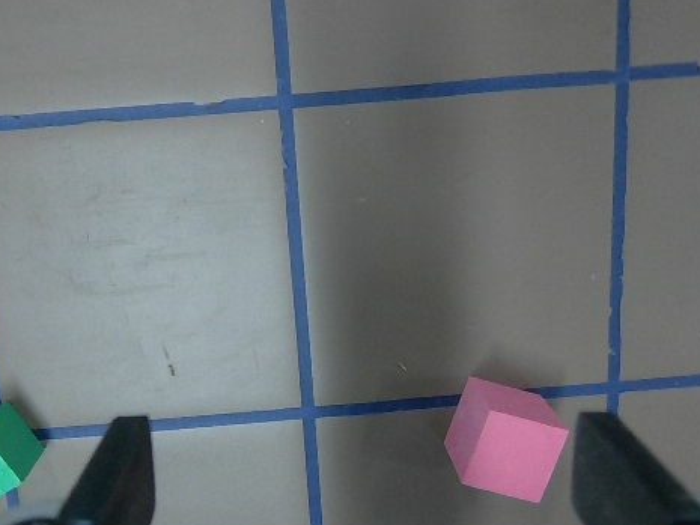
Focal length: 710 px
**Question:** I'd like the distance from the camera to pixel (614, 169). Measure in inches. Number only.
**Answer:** 20.5

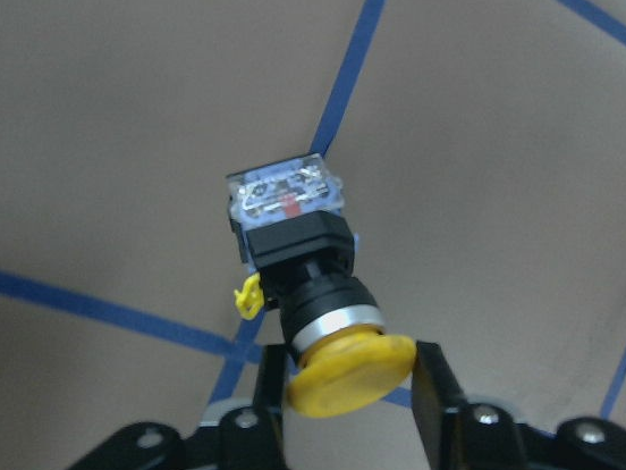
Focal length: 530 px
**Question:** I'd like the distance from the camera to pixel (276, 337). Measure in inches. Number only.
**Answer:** 10.3

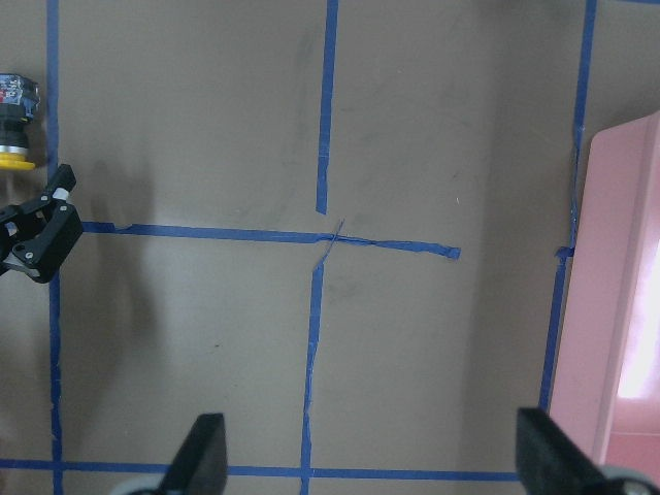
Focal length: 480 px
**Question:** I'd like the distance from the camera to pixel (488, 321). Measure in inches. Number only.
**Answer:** 18.4

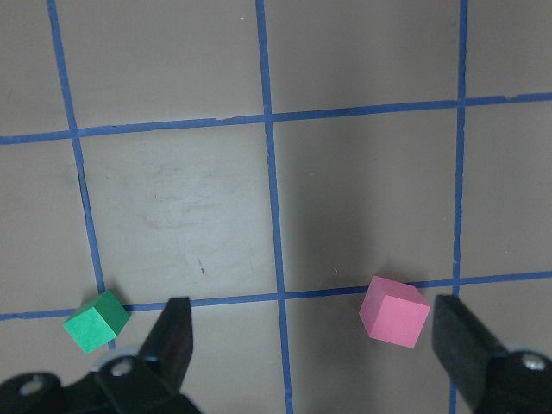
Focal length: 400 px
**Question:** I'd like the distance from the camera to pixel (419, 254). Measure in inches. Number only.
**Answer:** 21.2

